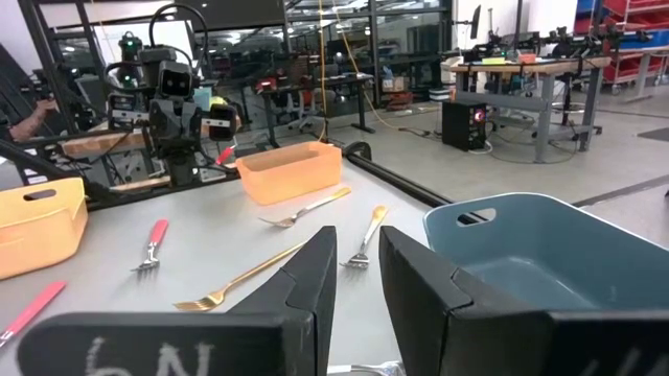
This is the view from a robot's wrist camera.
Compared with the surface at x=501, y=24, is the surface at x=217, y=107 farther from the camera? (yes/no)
no
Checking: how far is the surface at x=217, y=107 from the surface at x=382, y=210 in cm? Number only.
32.2
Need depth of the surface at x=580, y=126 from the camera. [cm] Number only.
306.0
